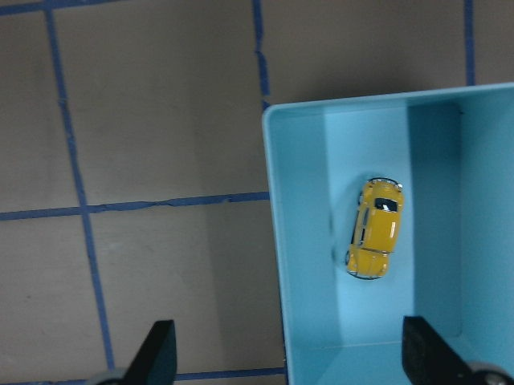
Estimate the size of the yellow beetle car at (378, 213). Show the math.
Real span ~ 12.1 cm
Edges: (364, 278), (387, 178)
Span in pixels = sqrt((387 - 364)**2 + (278 - 178)**2) = 103 px
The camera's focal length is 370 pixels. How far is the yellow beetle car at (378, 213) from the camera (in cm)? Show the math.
Distance = focal length * real span / span in pixels = 370 * 12.1 / 103 = 43.5 cm
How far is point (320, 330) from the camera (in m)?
0.479
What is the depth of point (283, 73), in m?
0.427
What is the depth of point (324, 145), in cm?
43.8
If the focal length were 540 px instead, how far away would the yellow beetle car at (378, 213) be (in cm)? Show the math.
Distance = focal length * real span / span in pixels = 540 * 12.1 / 103 = 63.4 cm
